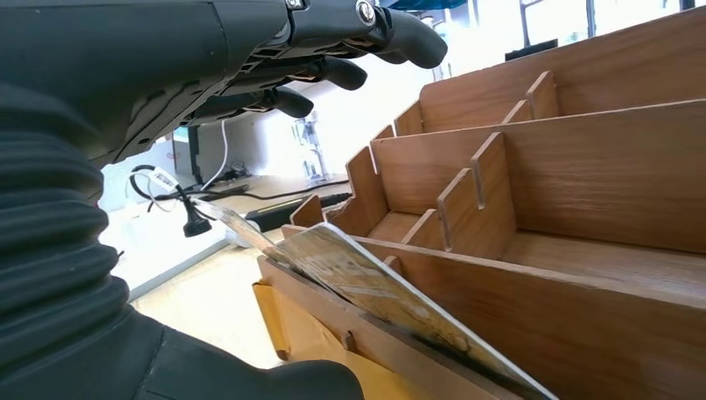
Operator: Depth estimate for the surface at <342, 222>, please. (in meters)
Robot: It's about 0.231 meters away.
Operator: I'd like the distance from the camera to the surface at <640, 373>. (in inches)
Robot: I'd say 3.0 inches.
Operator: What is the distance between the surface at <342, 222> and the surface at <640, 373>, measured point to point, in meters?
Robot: Best guess: 0.172 meters.
